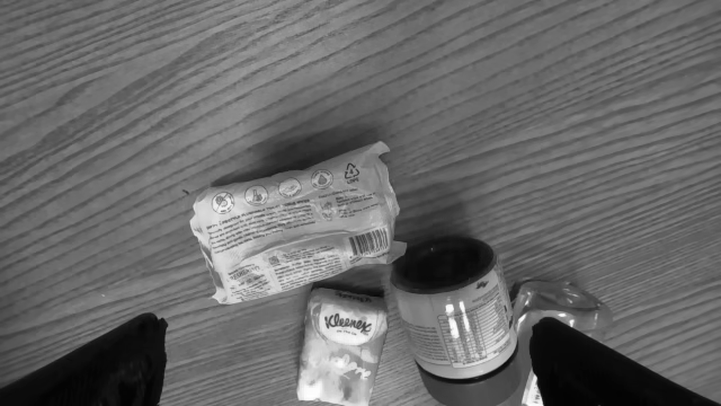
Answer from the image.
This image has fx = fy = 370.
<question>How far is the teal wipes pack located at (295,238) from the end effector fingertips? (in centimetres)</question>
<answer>13.0 centimetres.</answer>
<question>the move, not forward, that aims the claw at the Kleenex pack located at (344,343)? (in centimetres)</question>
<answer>Left by 0.9 centimetres, down by 10.9 centimetres.</answer>
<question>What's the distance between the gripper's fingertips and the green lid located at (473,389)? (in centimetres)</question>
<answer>14.9 centimetres.</answer>
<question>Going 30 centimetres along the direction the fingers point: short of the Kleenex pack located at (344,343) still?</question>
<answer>No.</answer>
